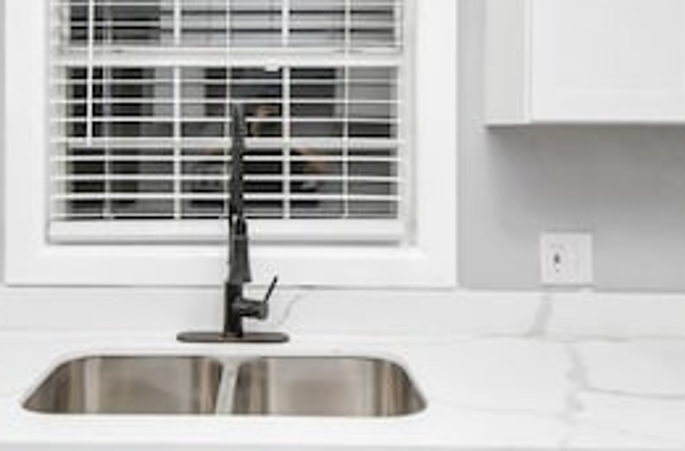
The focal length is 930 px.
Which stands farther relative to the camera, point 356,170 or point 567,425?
point 356,170

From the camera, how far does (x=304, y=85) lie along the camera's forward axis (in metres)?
2.21

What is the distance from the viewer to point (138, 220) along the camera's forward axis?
7.24 ft

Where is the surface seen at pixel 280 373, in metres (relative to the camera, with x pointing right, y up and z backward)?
(-0.14, -0.32, -2.10)

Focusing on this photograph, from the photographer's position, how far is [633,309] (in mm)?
2205

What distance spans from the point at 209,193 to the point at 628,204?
972mm

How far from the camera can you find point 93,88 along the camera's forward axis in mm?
2179

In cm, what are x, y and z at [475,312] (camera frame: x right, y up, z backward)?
(30, -19, -218)

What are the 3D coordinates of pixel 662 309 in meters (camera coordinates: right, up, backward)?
(0.72, -0.18, -2.21)

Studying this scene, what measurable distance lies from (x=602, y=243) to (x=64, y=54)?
1331 millimetres

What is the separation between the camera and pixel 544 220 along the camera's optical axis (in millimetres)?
2190

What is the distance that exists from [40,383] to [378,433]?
2.29 ft

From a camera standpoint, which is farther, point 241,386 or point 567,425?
point 241,386

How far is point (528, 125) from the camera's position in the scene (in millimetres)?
2057

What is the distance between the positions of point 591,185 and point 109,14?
3.95 feet

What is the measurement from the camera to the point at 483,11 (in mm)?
2122

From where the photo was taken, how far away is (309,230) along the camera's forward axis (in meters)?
2.21

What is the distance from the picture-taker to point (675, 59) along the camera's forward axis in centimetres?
183

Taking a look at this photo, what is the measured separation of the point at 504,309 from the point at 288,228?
1.73 feet

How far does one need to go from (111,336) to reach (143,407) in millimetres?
174
